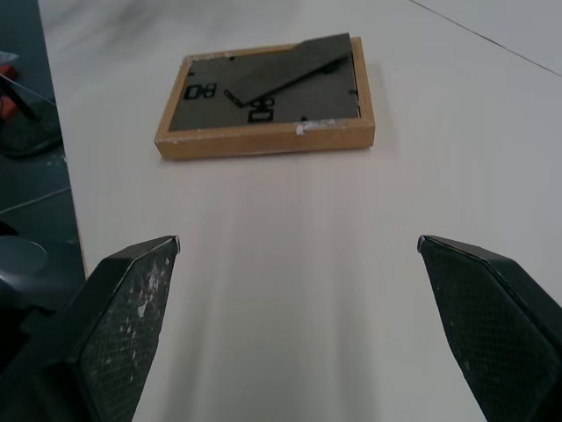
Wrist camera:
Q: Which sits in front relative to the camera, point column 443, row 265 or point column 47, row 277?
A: Point column 443, row 265
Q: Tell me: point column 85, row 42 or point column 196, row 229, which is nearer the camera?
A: Point column 196, row 229
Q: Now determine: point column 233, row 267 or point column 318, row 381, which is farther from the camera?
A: Point column 233, row 267
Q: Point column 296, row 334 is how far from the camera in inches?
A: Approximately 7.0 inches
